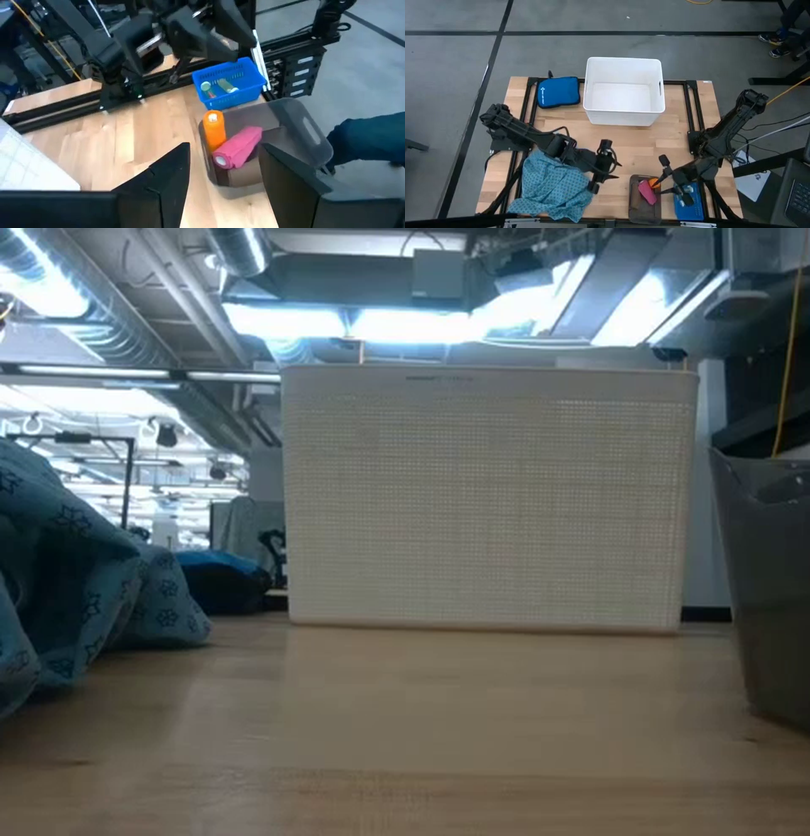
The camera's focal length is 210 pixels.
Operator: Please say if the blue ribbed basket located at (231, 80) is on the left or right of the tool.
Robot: right
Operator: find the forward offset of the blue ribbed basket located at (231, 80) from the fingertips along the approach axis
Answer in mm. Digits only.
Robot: 409
